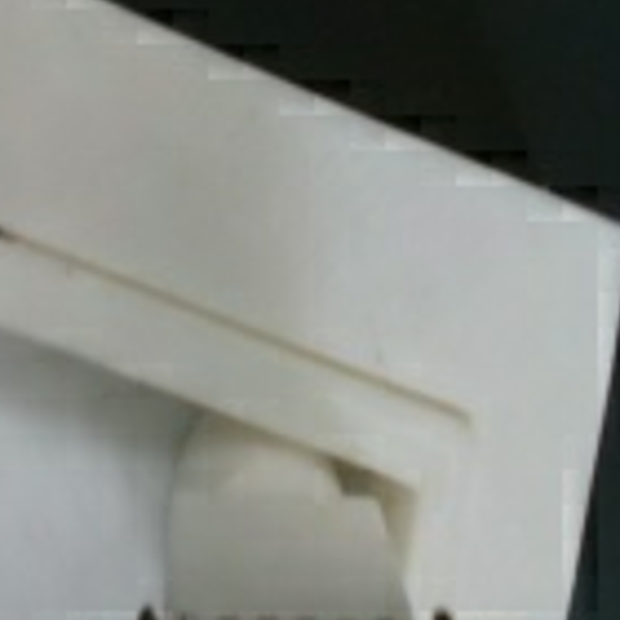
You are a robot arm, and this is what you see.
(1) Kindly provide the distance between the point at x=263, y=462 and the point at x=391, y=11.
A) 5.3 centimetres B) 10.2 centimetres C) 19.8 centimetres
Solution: A
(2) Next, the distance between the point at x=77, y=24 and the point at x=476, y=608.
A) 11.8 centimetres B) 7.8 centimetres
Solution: B
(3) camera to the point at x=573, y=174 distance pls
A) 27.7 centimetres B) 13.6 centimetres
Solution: B
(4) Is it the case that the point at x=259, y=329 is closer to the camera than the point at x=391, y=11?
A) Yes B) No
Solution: A
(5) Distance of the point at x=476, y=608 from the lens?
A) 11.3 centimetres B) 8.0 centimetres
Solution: A
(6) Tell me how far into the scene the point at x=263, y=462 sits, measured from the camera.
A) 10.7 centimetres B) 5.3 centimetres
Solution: A
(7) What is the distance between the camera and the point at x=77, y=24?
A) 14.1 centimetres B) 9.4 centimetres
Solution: B
